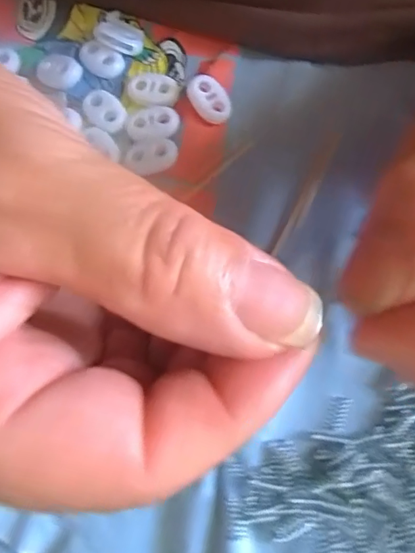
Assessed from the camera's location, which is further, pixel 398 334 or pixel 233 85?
pixel 233 85

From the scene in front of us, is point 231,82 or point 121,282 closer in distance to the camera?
point 121,282

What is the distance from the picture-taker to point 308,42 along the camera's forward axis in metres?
0.20

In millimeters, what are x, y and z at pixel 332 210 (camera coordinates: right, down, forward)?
(51, -27, 188)

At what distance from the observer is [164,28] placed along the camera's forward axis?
0.21m

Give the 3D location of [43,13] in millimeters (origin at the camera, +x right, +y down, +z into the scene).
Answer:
(-79, -127, 215)

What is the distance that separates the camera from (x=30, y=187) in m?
0.07

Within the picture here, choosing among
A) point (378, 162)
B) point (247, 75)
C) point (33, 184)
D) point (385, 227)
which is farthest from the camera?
point (247, 75)

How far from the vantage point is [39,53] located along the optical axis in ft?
0.70

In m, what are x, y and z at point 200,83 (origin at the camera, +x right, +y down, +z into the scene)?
(-0.003, -0.082, 0.192)

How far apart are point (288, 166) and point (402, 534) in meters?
0.13

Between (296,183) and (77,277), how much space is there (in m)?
0.13

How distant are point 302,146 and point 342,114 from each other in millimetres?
22

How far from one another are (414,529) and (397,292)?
10.5 cm

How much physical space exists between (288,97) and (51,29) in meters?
0.12

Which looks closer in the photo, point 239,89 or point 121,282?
point 121,282

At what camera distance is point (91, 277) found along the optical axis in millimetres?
75

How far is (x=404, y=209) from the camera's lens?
91 millimetres

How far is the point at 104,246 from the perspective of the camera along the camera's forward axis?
0.242ft

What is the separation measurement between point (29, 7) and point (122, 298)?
0.21 meters

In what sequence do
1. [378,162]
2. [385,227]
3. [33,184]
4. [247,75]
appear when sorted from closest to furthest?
1. [33,184]
2. [385,227]
3. [378,162]
4. [247,75]

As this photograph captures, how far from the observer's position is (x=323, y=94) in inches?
7.75

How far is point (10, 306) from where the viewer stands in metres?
0.08
